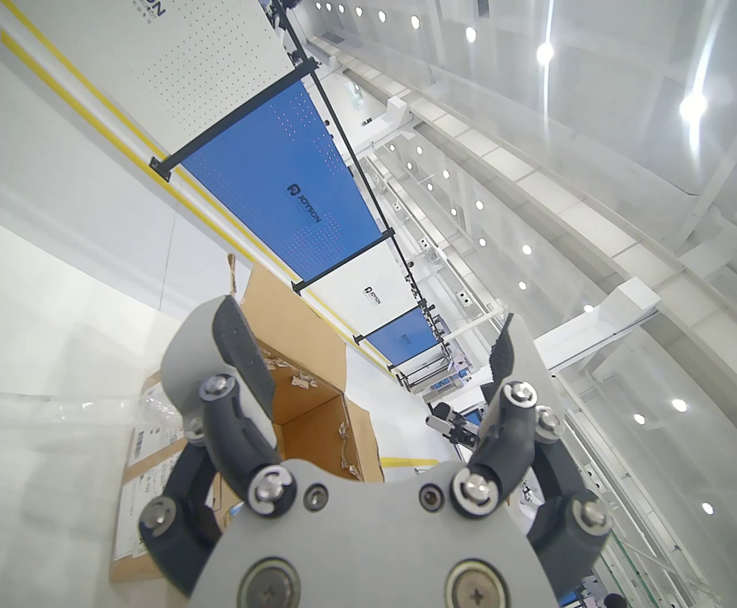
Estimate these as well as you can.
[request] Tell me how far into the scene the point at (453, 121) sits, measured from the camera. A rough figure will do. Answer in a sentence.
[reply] Relative to the camera, the point at (453, 121) sits at a depth of 9.1 m.
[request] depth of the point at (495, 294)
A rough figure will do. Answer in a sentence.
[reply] The point at (495, 294) is at a depth of 8.6 m.
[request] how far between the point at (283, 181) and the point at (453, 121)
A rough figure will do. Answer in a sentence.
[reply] The point at (283, 181) and the point at (453, 121) are 9.4 m apart.
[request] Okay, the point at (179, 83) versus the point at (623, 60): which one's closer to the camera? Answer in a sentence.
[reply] Of the point at (179, 83) and the point at (623, 60), the camera is closer to the point at (179, 83).
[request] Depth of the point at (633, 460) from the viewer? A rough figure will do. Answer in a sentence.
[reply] As far as I can tell, the point at (633, 460) is 7.0 m from the camera.
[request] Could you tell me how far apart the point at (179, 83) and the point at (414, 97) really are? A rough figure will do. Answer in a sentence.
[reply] As the crow flies, the point at (179, 83) to the point at (414, 97) is 11.2 m.
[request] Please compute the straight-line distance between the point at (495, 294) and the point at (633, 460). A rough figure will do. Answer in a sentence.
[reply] The 3D distance between the point at (495, 294) and the point at (633, 460) comes to 5.9 m.
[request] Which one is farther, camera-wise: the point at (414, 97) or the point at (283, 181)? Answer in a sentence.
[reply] Checking the point at (414, 97) against the point at (283, 181), the farther from the camera turns out to be the point at (414, 97).
